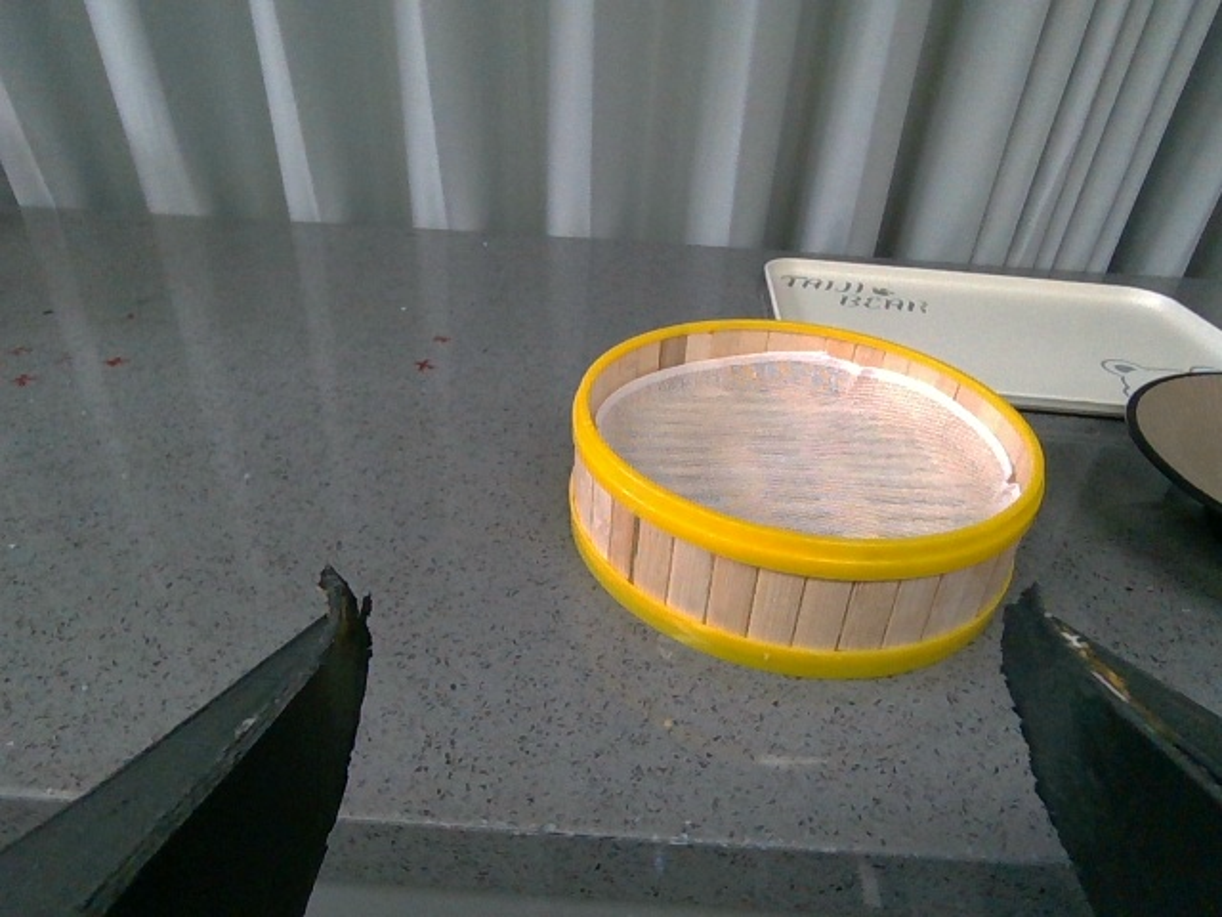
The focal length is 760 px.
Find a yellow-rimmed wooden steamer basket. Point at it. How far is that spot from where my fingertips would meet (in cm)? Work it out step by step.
Where the fingertips would meet: pixel (676, 631), depth: about 10.2 cm
Yellow-rimmed wooden steamer basket: pixel (842, 591), depth: about 27.7 cm
Forward = object depth - fingertip depth = 27.7 - 10.2 = 17.5 cm
Right of the fingertips: about 7.6 cm
Down from the fingertips: about 2.3 cm
Straight-line distance = sqrt(forward^2 + right^2 + down^2) = sqrt(17.5^2 + 7.6^2 + 2.3^2) = 19.2 cm
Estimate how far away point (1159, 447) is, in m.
0.395
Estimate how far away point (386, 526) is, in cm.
37.1
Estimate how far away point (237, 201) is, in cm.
82.0
